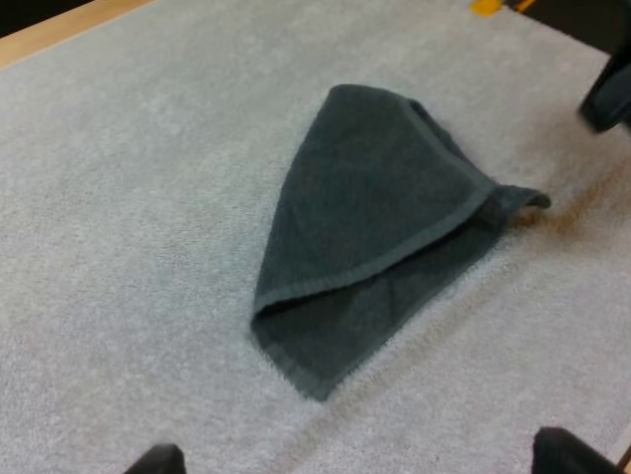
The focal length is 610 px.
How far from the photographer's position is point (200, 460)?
33.6 centimetres

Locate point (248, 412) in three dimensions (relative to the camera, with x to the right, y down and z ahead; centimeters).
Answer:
(-3.9, 10.1, 35.2)

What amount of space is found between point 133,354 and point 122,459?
0.060 metres

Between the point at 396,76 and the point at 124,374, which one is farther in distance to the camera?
the point at 396,76

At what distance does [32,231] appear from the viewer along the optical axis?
0.411m

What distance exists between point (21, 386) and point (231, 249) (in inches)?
5.78

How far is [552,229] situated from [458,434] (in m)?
0.176

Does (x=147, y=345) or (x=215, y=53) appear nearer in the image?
(x=147, y=345)

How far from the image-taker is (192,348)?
371 millimetres

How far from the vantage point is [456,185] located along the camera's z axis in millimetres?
456

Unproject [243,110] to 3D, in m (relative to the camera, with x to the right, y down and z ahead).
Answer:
(-0.057, -0.100, 0.488)

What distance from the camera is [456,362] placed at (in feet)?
1.224

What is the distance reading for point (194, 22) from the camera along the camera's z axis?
55.0cm

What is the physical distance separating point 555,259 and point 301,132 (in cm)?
21.1

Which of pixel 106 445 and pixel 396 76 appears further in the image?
pixel 396 76

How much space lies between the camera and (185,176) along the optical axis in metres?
0.445

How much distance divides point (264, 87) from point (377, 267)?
7.51 inches

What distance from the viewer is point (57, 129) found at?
464mm

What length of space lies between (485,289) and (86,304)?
25.5cm

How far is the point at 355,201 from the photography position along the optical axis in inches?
17.54

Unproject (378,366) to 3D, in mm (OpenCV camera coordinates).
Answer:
(38, 79, 371)
